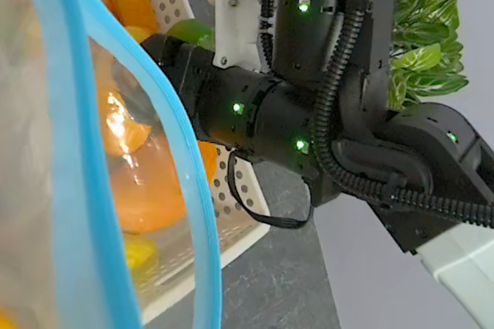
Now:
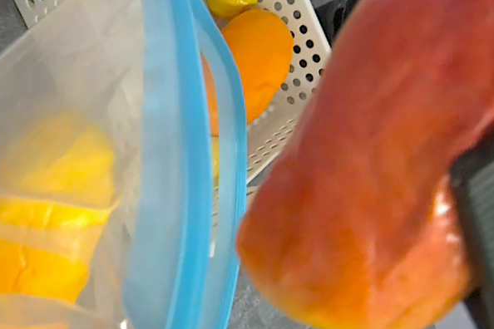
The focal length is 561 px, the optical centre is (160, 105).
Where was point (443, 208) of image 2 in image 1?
moved
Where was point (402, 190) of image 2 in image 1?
moved
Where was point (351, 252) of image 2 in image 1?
moved
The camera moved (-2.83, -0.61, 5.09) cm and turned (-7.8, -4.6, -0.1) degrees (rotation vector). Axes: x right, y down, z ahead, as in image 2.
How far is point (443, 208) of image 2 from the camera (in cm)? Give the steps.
In image 1: it moved, so can't triangulate
Depth ≈ 9.2 cm
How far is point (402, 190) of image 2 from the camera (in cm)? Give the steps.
In image 1: it moved, so can't triangulate
Depth ≈ 9.4 cm
